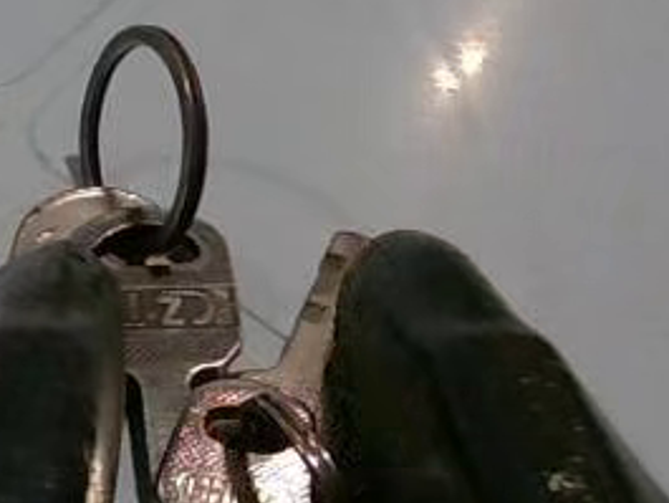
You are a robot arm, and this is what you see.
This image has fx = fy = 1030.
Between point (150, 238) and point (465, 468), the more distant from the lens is point (150, 238).
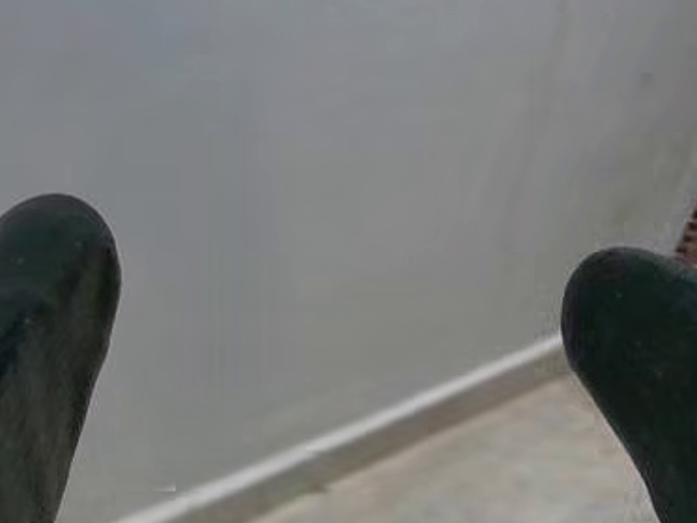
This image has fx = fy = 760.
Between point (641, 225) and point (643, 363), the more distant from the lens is point (641, 225).
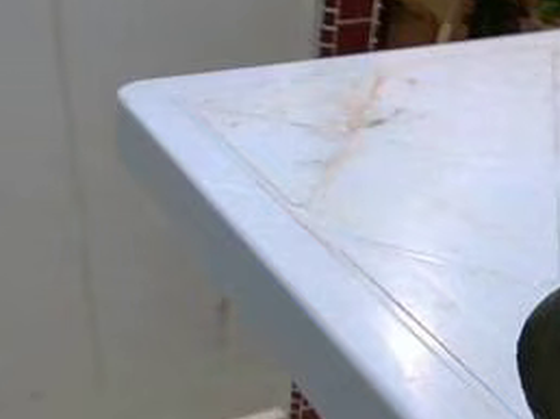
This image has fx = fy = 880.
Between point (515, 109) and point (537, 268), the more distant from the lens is point (515, 109).
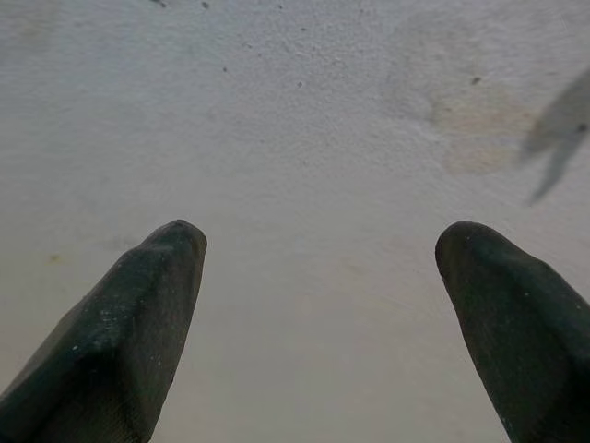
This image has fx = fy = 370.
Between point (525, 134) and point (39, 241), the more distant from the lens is point (39, 241).
